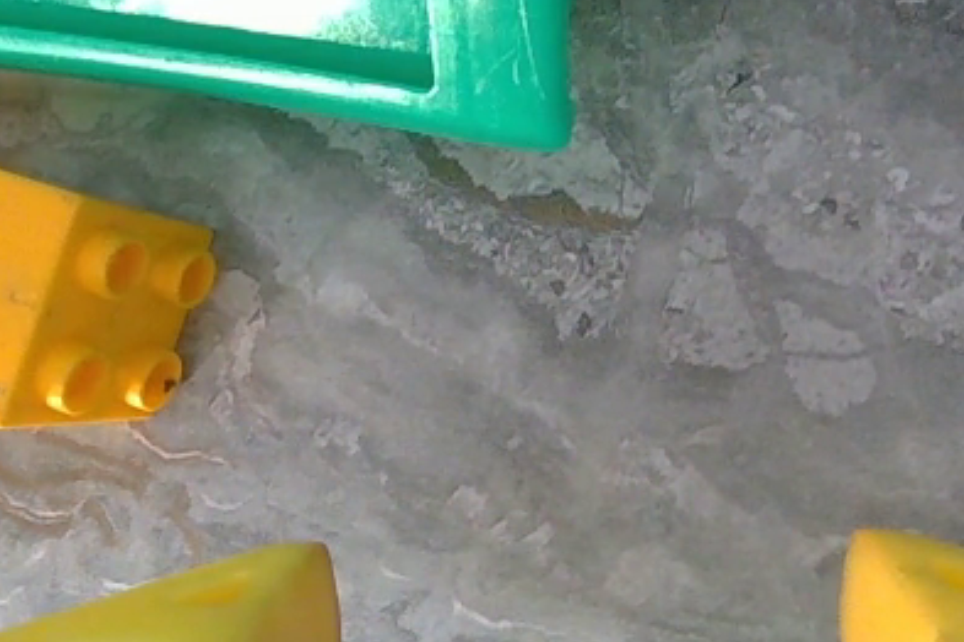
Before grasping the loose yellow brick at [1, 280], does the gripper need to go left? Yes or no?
Yes
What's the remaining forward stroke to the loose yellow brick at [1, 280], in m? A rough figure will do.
~0.04 meters
